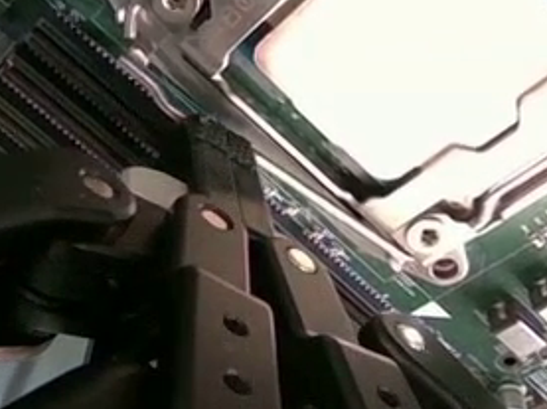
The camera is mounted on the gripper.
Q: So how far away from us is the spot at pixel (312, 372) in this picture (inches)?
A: 4.0 inches
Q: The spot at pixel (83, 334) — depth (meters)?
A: 0.107 meters
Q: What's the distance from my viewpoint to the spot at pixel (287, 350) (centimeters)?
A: 11.0 centimeters
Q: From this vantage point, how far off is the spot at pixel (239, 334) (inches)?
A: 3.7 inches
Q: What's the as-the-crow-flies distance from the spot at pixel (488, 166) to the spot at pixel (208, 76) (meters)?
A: 0.055 meters
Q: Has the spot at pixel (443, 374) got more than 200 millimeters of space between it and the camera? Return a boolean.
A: false
